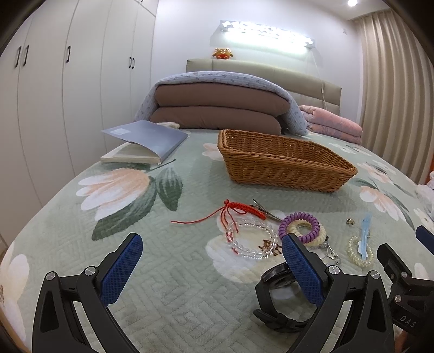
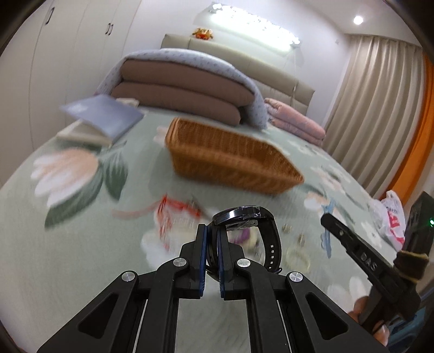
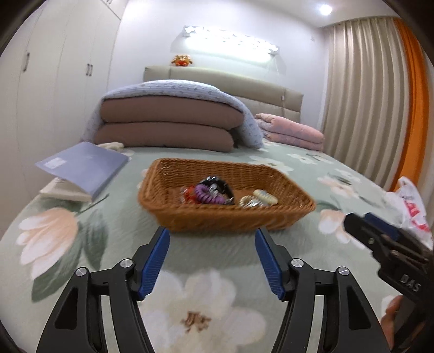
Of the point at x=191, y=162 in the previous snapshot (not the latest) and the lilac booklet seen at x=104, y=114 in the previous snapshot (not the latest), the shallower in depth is the point at x=191, y=162 in the previous snapshot (not the latest).
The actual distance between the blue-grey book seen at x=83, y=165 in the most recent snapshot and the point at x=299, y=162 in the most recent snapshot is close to 35.3in.
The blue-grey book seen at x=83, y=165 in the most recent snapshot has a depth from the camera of 12.4in.
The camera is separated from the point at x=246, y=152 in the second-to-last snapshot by 17.3in.
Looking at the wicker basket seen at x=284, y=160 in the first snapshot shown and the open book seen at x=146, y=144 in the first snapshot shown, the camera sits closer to the wicker basket.
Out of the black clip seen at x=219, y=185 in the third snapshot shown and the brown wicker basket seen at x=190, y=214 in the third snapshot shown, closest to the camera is the brown wicker basket.
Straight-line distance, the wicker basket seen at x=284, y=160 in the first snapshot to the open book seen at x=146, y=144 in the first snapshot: 11.6in.
